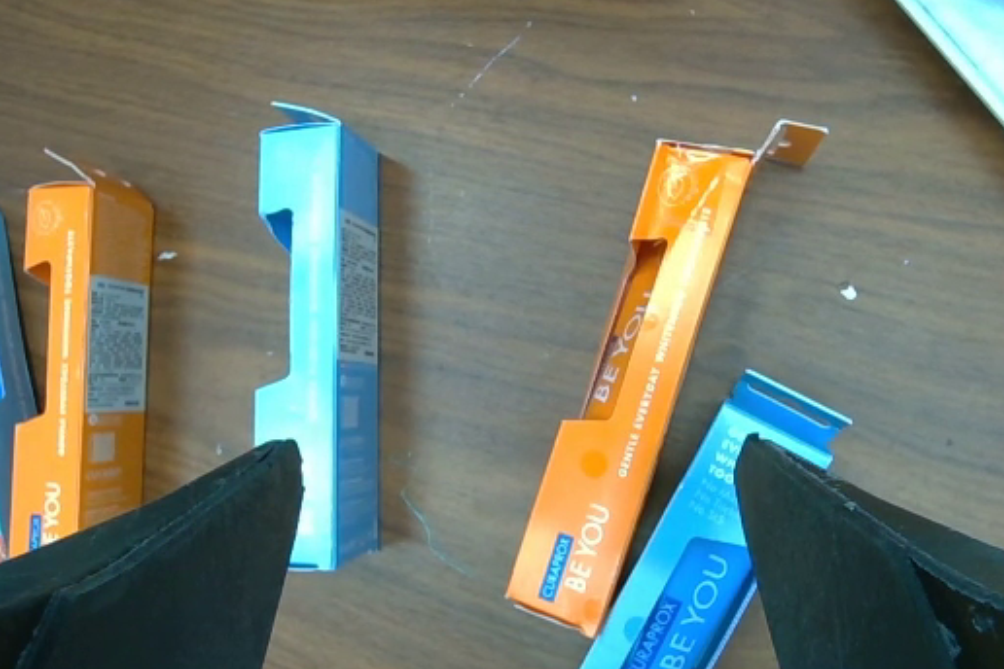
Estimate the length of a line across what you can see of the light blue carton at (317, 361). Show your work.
Physical span ≈ 16.3 cm
Opposite edges: (317, 113), (317, 568)
Span in the image = 568 - 113 = 455 px
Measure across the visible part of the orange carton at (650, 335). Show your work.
Physical span ≈ 15.8 cm
Opposite edges: (527, 607), (735, 150)
Span in the image = √((735 - 527)² + (607 - 150)²) = 502 px
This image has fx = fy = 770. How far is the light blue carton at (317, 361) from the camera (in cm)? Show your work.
Depth = focal length × physical span / span in the image = 770 × 16.3 / 455 = 27.6 cm
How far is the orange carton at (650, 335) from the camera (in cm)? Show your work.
Depth = focal length × physical span / span in the image = 770 × 15.8 / 502 = 24.2 cm
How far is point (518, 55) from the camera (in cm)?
29.5
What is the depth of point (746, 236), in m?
0.271
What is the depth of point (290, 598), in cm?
30.8
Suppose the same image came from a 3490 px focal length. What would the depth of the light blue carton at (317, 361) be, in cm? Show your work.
Depth = focal length × physical span / span in the image = 3490 × 16.3 / 455 = 125.0 cm
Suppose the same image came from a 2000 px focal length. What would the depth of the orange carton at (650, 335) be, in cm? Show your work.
Depth = focal length × physical span / span in the image = 2000 × 15.8 / 502 = 62.9 cm
